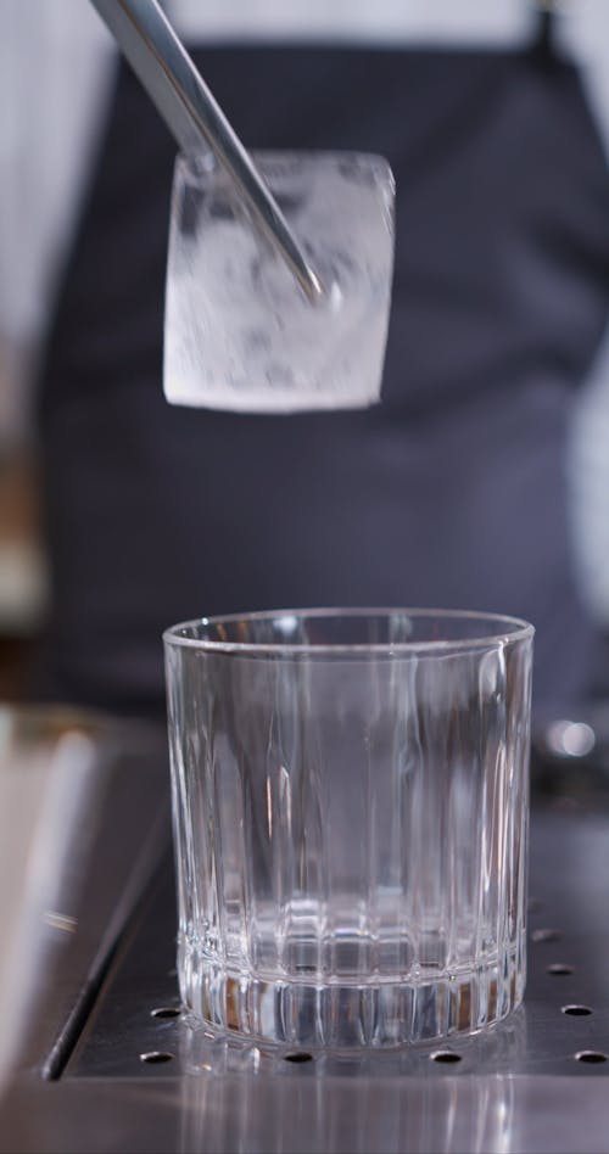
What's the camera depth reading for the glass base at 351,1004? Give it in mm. 513
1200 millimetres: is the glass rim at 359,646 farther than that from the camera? no
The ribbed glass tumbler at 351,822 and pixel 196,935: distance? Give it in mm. 49
